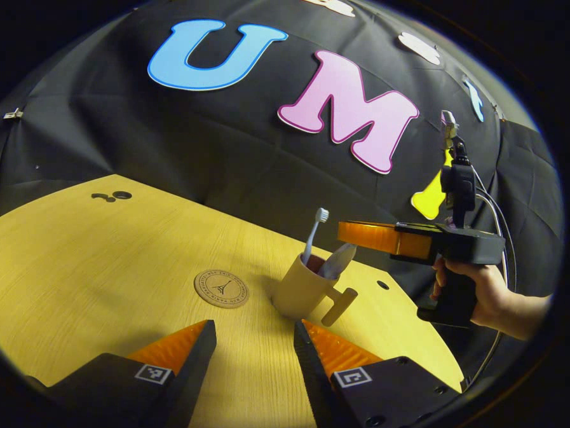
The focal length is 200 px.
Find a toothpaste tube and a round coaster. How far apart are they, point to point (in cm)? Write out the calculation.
Toothpaste tube: at (337, 261), depth ≈ 25.4 cm
Round coaster: at (221, 287), depth ≈ 28.7 cm
Difference across the image ≈ 16.8 cm
Depth difference = 28.7 - 25.4 = 3.3 cm
Straight-line distance = √(difference across the image² + depth difference²) = √(16.8² + 3.3²) = 17.1 cm
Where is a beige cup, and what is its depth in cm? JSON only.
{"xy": [298, 294], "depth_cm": 26.8}
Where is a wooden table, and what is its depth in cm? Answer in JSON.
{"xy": [95, 267], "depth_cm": 20.1}
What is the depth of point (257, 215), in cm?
58.6
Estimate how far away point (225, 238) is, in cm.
44.7
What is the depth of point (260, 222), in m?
0.60
